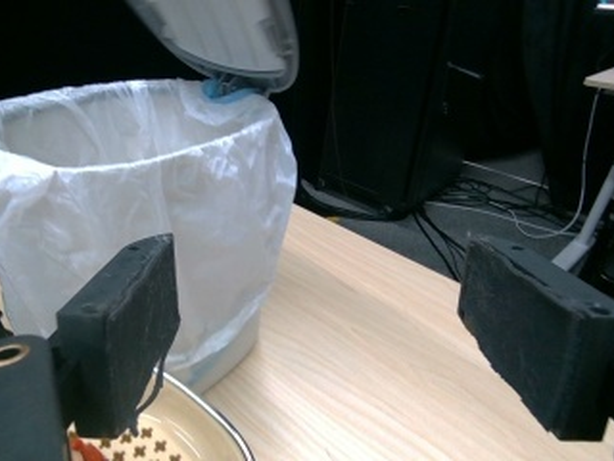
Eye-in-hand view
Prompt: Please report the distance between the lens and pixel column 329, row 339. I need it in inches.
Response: About 17.8 in.

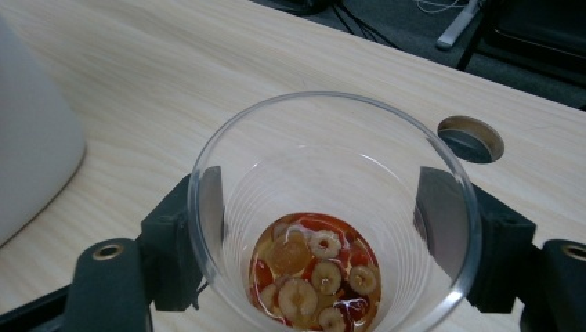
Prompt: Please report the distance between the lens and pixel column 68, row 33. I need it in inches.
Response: About 12.1 in.

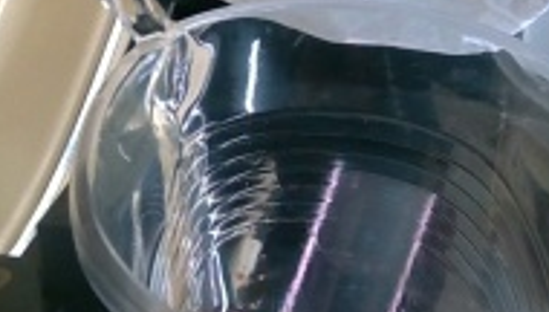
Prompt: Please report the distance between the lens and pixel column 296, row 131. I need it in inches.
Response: About 5.7 in.

